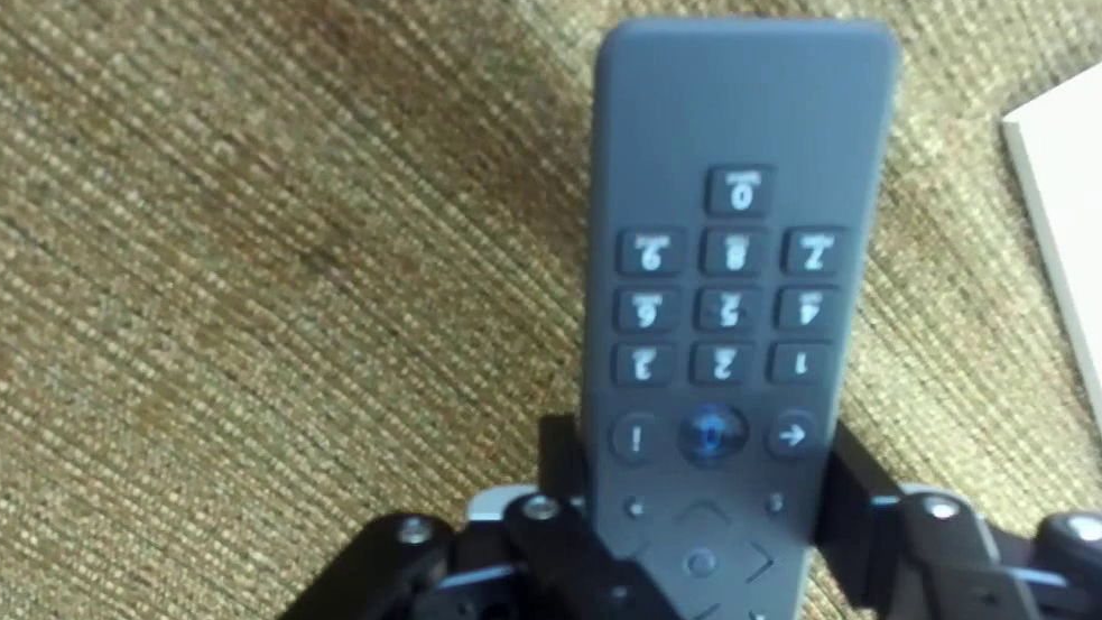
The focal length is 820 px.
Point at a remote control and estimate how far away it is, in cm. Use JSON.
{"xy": [739, 102], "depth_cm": 12.2}
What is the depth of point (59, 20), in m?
0.153
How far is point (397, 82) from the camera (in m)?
0.165
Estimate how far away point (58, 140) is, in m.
0.161
